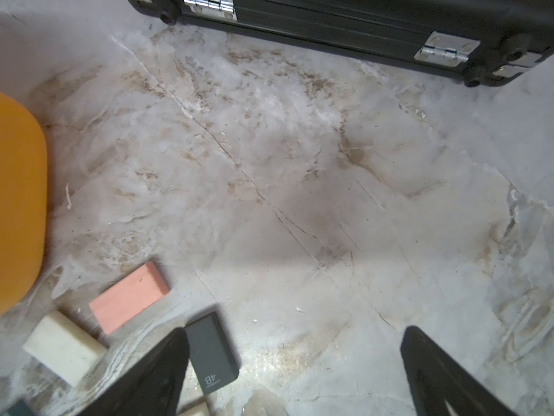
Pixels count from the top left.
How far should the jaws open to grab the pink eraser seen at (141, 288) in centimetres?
2.4
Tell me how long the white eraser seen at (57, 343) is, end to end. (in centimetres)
4.5
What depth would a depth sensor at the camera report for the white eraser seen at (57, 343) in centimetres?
15.5
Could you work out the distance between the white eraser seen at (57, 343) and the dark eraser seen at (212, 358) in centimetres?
10.2
